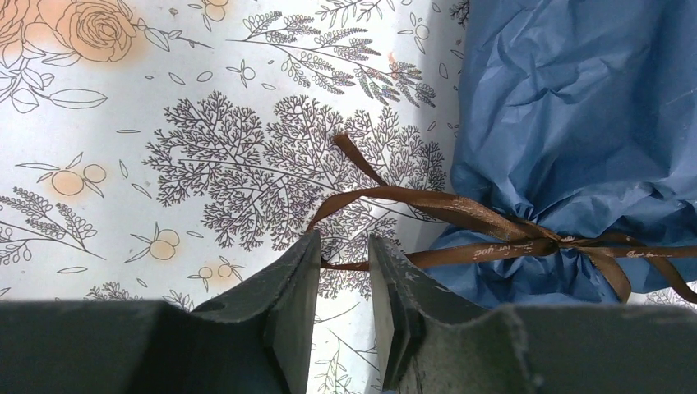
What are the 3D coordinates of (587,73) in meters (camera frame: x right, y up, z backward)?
(0.100, 0.054, -0.147)

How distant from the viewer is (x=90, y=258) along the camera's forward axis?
0.512ft

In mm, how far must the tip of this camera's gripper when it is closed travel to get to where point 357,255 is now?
47

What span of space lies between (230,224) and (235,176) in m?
0.024

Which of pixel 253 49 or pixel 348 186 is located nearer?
pixel 253 49

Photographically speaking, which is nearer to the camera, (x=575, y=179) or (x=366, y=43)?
(x=575, y=179)

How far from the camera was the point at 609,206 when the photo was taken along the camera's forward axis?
0.153 metres

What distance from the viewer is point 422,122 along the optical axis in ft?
0.651

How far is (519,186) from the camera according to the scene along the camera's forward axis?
16.8cm

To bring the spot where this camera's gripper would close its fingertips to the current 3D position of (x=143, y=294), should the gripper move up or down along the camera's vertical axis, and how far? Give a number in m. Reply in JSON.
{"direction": "down", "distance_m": 0.025}

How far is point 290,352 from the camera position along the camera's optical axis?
0.272ft

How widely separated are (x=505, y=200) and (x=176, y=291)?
0.528ft

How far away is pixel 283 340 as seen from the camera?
0.241 feet

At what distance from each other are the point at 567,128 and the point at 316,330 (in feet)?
0.527

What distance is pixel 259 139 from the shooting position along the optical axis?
0.173 m

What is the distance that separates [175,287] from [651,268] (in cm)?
25.2

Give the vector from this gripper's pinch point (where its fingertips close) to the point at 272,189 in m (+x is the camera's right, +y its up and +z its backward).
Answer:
(-0.037, 0.025, -0.028)

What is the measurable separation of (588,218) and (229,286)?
0.576ft

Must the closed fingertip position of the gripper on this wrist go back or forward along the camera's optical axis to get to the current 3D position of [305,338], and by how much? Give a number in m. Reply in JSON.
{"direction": "back", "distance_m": 0.039}

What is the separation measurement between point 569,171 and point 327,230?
0.119 m

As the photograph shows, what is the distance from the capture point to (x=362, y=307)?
0.199 metres

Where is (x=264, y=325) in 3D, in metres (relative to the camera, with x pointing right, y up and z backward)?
(-0.015, -0.022, -0.061)

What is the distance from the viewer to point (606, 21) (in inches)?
5.58

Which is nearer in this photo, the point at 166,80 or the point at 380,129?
the point at 166,80

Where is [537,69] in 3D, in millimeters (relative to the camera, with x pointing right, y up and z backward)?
(83, 58, -155)
